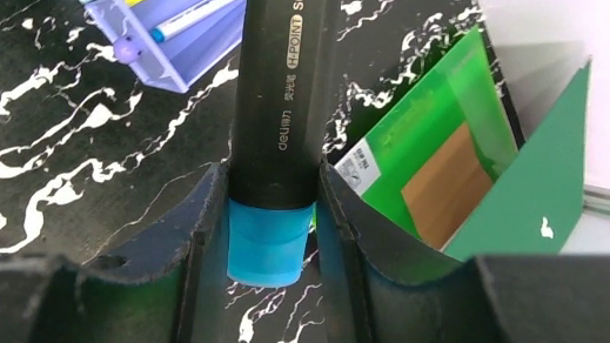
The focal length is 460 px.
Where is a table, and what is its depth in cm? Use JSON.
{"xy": [17, 130], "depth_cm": 31.6}
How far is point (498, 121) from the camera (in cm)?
62.0
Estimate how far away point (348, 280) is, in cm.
6.6
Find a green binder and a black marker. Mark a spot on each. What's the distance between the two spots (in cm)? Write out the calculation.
Green binder: at (463, 166), depth: about 58.2 cm
Black marker: at (281, 61), depth: about 12.4 cm
Gap in the image plane: about 24.7 cm
Depth gap = 58.2 - 12.4 = 45.8 cm
Straight-line distance = sqrt(gap in the image plane^2 + depth gap^2) = sqrt(24.7^2 + 45.8^2) = 52.0 cm
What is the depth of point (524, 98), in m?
0.635
